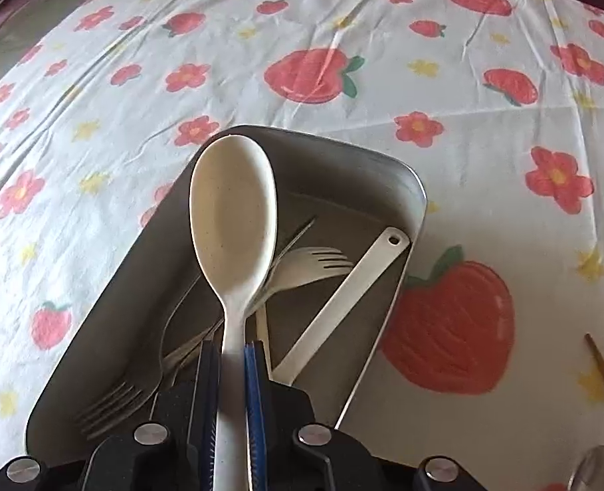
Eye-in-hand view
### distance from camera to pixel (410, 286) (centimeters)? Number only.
21.7

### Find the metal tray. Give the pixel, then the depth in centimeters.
(367, 158), 20.0 centimeters

